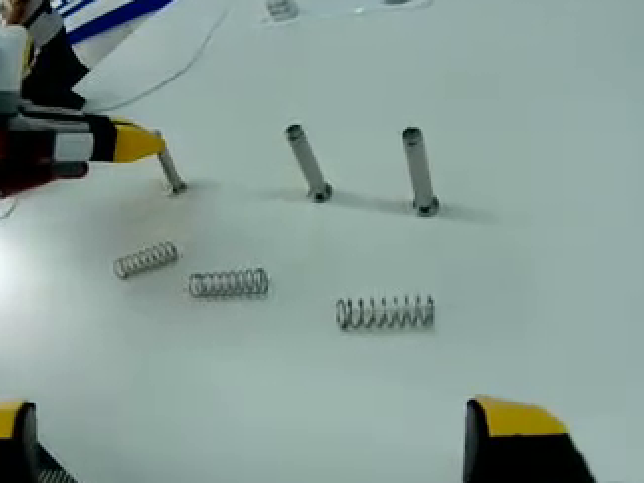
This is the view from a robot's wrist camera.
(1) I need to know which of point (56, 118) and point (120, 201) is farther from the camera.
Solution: The farther one is point (120, 201).
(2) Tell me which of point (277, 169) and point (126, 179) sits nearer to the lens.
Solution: Point (277, 169), I think.
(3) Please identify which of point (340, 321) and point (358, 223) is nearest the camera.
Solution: point (340, 321)
